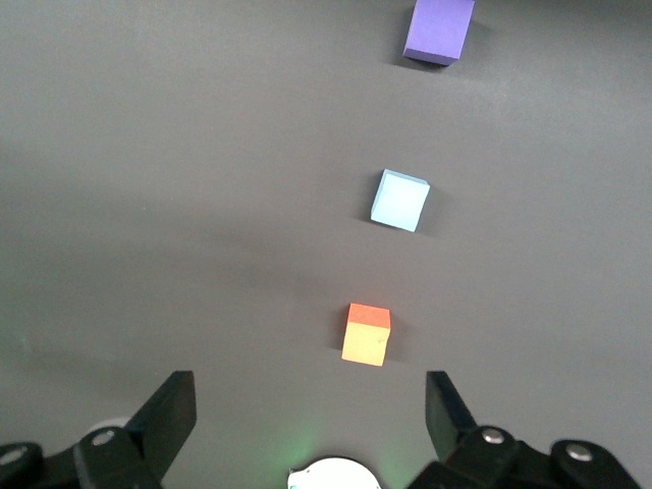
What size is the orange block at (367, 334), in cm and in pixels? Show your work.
Real span ≈ 8.2 cm
Edges: (362, 362), (372, 307)
Apparent span = √((372 − 362)² + (362 − 307)²) = 56 px
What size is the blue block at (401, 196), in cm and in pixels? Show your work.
Real span ≈ 6.7 cm
Edges: (392, 225), (408, 176)
Apparent span = √((408 − 392)² + (225 − 176)²) = 52 px
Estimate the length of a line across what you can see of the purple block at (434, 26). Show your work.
Real span ≈ 6.3 cm
Edges: (412, 21), (465, 34)
Apparent span = √((465 − 412)² + (34 − 21)²) = 55 px
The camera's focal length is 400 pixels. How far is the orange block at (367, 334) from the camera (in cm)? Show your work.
Depth = focal length × real span ÷ apparent span = 400 × 8.2 ÷ 56 = 58.6 cm
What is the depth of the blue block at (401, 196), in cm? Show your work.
Depth = focal length × real span ÷ apparent span = 400 × 6.7 ÷ 52 = 51.5 cm
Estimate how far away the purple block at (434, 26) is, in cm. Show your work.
Depth = focal length × real span ÷ apparent span = 400 × 6.3 ÷ 55 = 45.8 cm
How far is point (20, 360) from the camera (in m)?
0.711
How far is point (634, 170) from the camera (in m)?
0.513
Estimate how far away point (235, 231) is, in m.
0.598
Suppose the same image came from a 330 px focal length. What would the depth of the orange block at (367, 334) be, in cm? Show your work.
Depth = focal length × real span ÷ apparent span = 330 × 8.2 ÷ 56 = 48.3 cm
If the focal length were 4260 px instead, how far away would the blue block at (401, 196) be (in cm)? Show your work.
Depth = focal length × real span ÷ apparent span = 4260 × 6.7 ÷ 52 = 548.9 cm
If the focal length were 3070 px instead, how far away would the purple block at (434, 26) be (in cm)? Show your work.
Depth = focal length × real span ÷ apparent span = 3070 × 6.3 ÷ 55 = 351.7 cm
